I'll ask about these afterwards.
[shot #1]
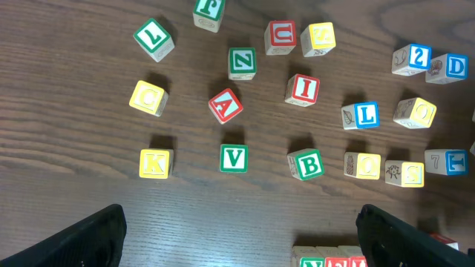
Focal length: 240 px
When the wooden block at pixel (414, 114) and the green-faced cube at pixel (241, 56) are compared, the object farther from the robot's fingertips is the wooden block.
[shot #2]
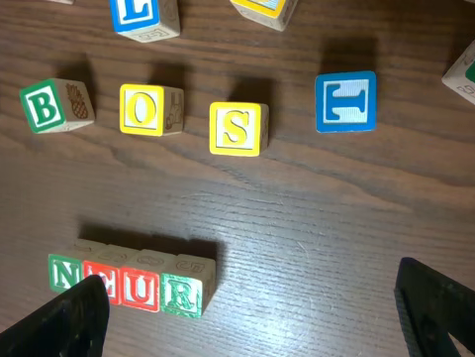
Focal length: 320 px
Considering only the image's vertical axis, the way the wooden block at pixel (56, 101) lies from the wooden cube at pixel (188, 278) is up.
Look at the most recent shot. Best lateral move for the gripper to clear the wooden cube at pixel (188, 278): right.
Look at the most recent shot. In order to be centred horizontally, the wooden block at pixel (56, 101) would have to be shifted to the right.
